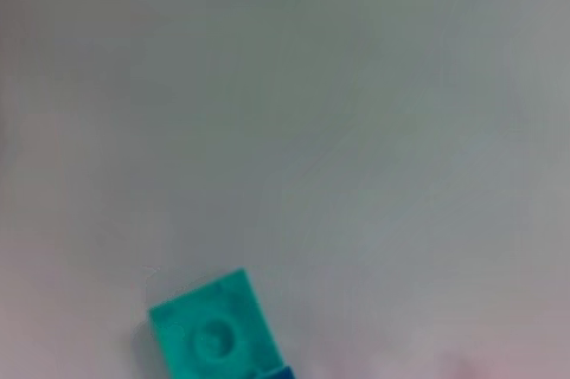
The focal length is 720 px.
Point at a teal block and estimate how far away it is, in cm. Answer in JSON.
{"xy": [212, 332], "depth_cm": 21.7}
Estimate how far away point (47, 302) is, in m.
0.22
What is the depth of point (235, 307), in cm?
22.1
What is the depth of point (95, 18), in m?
0.26
